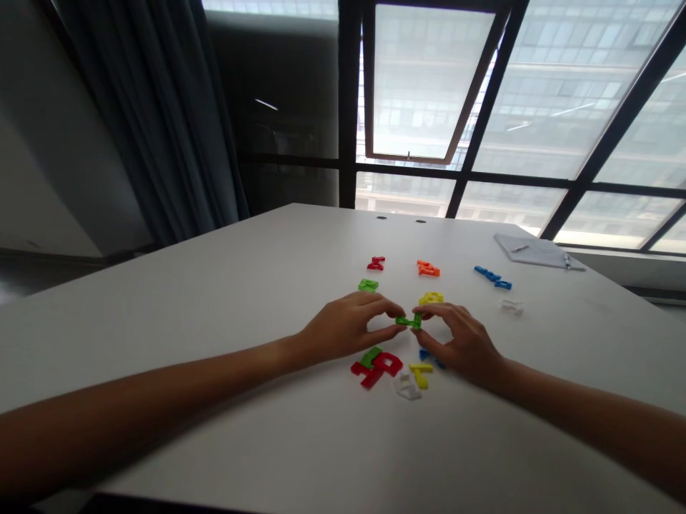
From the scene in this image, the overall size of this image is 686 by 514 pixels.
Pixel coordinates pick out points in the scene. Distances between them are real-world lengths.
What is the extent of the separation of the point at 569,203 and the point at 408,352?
2067mm

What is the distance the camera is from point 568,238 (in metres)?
1.556

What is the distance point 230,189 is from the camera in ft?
5.999

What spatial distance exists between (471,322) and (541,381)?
107mm

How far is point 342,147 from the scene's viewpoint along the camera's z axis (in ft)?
5.144

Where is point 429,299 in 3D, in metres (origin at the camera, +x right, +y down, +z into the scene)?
(0.173, 0.115, 0.423)

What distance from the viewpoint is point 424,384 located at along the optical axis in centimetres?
26.9

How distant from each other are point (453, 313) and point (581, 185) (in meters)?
2.021

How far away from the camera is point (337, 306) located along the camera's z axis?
29.8 cm

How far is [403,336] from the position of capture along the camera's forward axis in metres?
0.356

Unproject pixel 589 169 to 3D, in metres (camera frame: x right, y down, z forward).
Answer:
(1.647, -0.789, 1.218)

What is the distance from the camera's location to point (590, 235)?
1.566m

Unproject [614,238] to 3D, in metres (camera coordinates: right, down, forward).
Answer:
(2.406, -0.219, 1.572)

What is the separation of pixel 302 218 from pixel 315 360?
818mm

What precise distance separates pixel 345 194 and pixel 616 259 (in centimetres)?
199.6

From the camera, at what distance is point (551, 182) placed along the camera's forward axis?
136.6 cm

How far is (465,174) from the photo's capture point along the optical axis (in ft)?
4.557

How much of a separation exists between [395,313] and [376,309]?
3.8 cm
